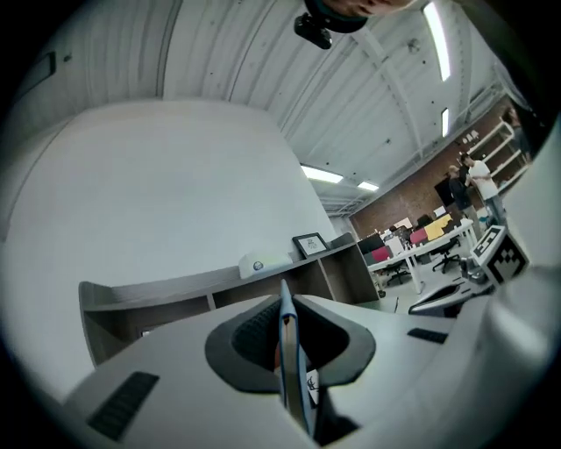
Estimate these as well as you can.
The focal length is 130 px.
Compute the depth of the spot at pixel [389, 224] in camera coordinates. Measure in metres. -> 4.13 meters.
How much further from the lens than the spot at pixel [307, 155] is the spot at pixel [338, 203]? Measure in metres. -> 2.18 meters.
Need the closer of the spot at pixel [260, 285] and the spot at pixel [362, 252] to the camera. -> The spot at pixel [260, 285].
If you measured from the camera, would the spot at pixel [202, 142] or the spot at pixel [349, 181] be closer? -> The spot at pixel [202, 142].
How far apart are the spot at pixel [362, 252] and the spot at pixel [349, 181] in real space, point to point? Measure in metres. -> 1.96 meters.
